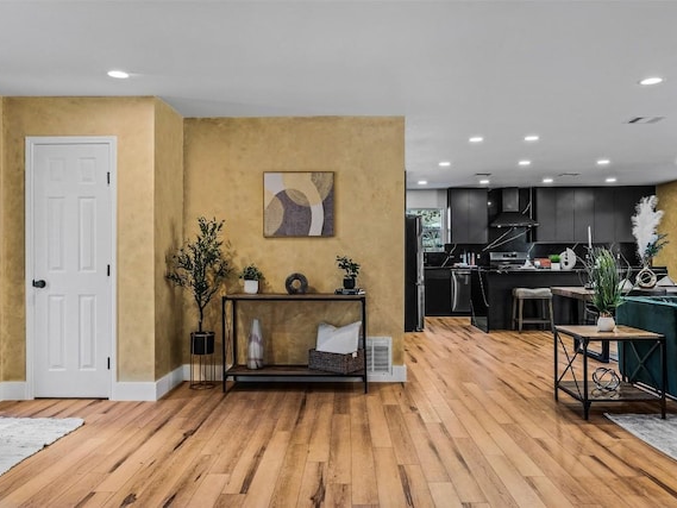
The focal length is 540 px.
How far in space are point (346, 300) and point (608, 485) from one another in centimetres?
251

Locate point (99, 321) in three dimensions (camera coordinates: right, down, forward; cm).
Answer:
(-192, 54, 435)

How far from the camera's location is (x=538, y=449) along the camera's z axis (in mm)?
3232

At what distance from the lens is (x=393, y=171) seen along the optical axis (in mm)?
5027

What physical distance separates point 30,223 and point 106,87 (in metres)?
1.26

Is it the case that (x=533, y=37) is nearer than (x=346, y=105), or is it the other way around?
(x=533, y=37)

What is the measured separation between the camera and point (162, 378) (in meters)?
4.48

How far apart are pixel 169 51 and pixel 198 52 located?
176mm

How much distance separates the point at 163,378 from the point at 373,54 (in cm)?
303

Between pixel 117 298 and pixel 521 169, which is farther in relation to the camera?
pixel 521 169

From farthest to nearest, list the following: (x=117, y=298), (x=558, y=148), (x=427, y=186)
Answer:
(x=427, y=186) → (x=558, y=148) → (x=117, y=298)

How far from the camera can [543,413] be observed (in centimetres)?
396

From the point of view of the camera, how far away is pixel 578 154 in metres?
7.08

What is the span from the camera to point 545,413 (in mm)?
3963

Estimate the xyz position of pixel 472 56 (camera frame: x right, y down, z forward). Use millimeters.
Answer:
(875, -1286, 3550)

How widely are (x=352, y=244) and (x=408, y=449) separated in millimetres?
2196

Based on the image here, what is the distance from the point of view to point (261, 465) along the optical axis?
297 cm

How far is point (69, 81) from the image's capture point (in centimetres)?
400

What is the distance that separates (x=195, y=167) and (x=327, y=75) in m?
1.76

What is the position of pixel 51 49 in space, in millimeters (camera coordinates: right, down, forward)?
(-1794, -1281, 3390)

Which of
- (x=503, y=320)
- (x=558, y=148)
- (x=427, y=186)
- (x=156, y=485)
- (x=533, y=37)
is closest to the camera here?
(x=156, y=485)

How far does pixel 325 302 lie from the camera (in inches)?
197

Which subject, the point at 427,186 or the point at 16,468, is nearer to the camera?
the point at 16,468
